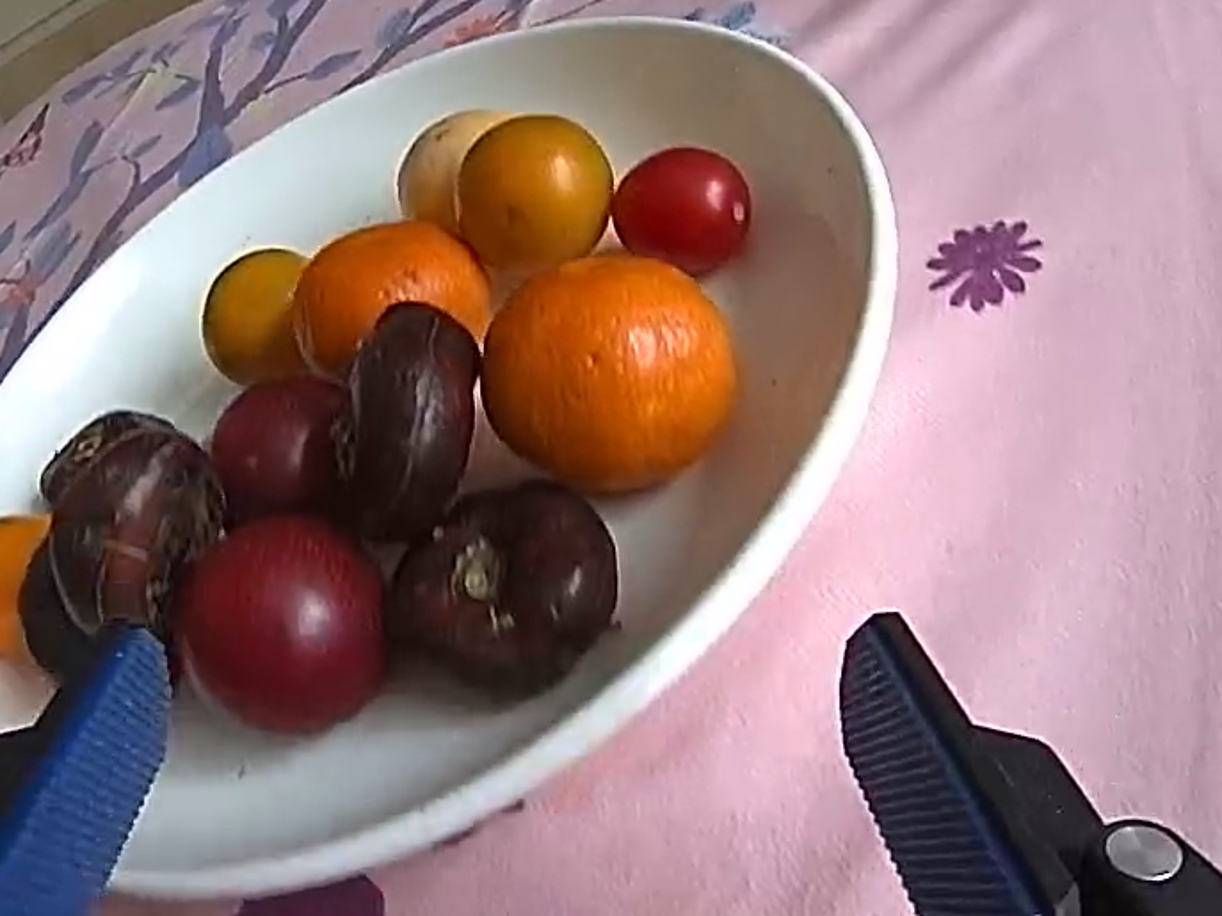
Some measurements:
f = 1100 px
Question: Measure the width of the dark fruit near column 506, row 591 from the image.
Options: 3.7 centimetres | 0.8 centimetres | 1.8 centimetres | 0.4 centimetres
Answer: 3.7 centimetres

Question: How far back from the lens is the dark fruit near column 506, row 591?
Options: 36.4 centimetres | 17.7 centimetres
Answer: 17.7 centimetres

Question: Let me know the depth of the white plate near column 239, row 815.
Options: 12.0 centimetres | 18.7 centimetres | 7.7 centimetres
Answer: 18.7 centimetres

